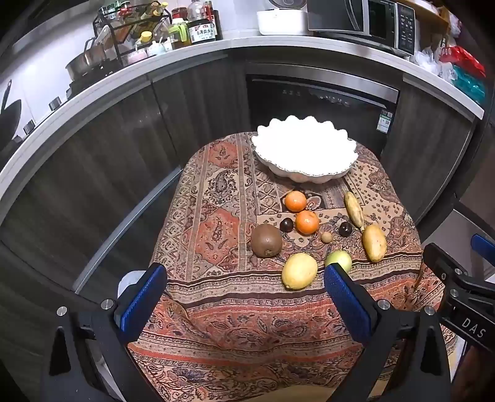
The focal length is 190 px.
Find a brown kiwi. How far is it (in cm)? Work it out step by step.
Location: (265, 240)
Edges: (266, 223), (266, 257)
Size in the image = 257 - 223 = 34 px
Actual size ≈ 6.1 cm
Distance from the camera = focal length · actual size / size in the image = 190 · 6.1 / 34 = 34.1 cm
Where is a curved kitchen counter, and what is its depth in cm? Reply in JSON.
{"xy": [130, 71], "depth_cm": 31.4}
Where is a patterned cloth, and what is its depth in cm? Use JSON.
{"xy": [223, 309], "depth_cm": 28.8}
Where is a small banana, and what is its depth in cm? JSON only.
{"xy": [354, 209], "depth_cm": 36.0}
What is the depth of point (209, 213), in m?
0.43
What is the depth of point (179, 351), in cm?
21.1
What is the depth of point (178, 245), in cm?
37.9
